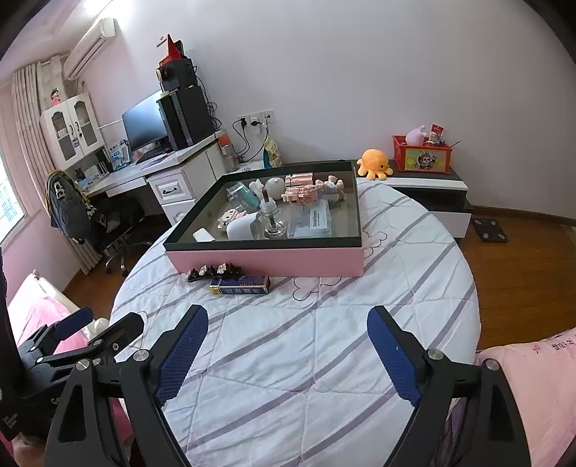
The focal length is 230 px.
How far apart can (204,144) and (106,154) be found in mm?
1495

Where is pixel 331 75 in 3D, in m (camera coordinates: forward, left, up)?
(1.084, -0.254, 0.924)

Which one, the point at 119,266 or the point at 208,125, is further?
the point at 119,266

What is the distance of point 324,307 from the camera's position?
23.9 centimetres

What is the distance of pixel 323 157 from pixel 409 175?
1.859ft

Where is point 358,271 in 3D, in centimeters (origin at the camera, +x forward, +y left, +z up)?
(25.7, -8.3, -4.4)

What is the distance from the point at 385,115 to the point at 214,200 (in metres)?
1.21

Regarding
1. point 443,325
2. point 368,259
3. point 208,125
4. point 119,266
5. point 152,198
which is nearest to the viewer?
point 443,325

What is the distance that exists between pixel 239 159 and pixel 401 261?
1475 millimetres

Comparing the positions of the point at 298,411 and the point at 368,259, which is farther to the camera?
the point at 368,259

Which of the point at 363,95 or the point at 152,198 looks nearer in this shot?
the point at 363,95

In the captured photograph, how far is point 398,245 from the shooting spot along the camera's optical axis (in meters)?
0.29

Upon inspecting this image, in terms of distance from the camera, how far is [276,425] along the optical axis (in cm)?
14.3

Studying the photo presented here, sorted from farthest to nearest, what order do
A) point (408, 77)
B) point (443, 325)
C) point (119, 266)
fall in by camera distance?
point (119, 266) → point (408, 77) → point (443, 325)

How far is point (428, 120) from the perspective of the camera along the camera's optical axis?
1081 millimetres

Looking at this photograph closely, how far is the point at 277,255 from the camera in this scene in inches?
10.52

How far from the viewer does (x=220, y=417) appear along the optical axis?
15.3 cm

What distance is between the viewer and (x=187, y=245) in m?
0.29

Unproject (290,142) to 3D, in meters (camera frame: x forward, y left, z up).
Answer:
(1.412, -0.017, 0.595)

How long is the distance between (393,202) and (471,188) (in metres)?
1.44

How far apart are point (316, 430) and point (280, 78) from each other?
150.2 centimetres

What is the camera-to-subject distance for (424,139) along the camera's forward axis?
1.08 m

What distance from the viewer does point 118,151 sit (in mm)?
1673
